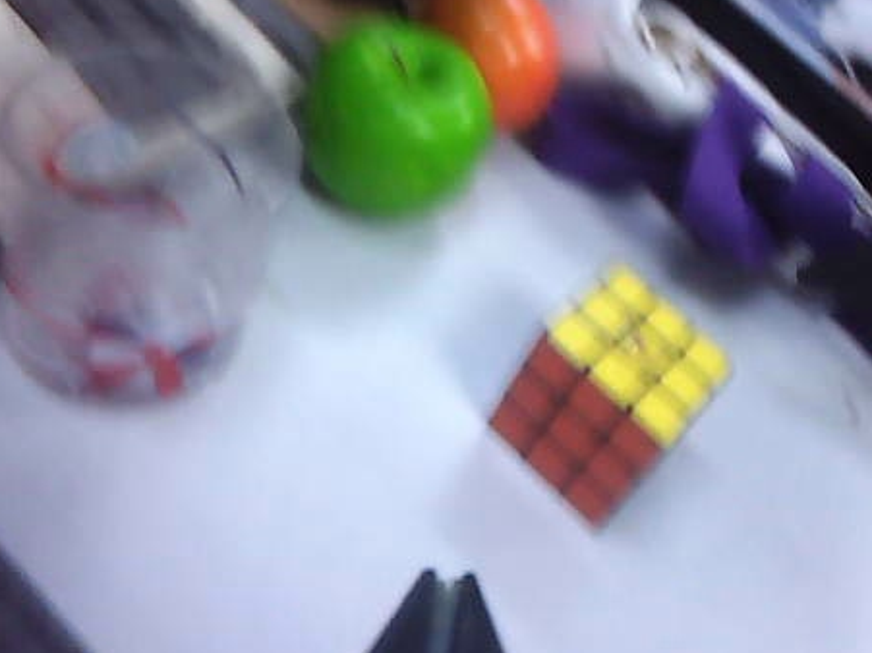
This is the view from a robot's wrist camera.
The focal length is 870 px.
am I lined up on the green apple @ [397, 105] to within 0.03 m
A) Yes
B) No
B
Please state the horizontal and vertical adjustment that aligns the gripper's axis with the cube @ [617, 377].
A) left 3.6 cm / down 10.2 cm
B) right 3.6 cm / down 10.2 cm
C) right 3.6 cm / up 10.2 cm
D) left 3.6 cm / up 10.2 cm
B
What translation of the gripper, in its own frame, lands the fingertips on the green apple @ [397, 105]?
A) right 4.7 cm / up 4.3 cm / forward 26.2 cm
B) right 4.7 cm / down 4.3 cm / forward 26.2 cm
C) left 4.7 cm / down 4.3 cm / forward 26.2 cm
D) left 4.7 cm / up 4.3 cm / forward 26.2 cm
C
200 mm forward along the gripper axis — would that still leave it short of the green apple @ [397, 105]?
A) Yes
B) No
A
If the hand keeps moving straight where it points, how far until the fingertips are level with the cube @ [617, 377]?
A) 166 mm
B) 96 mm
A
